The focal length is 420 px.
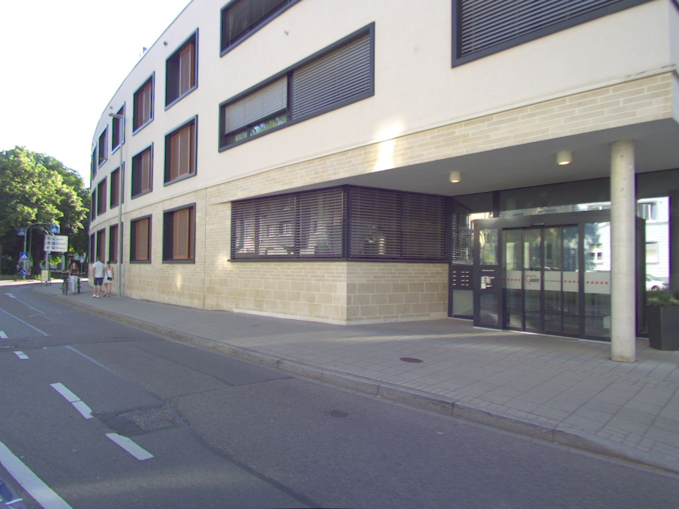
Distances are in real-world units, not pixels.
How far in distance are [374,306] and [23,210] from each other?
57568mm

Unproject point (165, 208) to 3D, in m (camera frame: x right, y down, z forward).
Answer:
(-6.77, -1.74, 16.13)

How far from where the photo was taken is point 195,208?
46.5 ft

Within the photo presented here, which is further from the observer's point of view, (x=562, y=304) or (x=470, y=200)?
(x=470, y=200)

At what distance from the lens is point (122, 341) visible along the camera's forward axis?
1104 centimetres

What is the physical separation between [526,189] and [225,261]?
8.50 m

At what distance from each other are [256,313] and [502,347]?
21.1 ft

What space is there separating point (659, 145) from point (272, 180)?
26.0 feet

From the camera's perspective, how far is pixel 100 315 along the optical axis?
16.6m

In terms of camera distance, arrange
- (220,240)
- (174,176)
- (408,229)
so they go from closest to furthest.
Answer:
1. (408,229)
2. (220,240)
3. (174,176)

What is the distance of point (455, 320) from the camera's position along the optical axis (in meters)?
12.3

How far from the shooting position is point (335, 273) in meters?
10.3

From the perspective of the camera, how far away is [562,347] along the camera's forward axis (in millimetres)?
8926

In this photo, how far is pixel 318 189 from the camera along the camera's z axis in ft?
32.4

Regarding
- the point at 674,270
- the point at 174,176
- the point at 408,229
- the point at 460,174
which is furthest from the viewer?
the point at 174,176

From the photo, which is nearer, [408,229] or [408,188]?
[408,188]

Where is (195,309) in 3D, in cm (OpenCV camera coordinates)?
(-484, 179, 1391)

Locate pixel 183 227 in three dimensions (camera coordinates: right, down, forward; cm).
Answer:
(-579, -98, 1537)

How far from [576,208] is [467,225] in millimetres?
3442

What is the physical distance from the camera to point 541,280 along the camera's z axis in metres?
11.3

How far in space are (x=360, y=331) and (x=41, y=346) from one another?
7619 millimetres

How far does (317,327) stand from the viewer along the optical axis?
416 inches

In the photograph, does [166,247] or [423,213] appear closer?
[423,213]
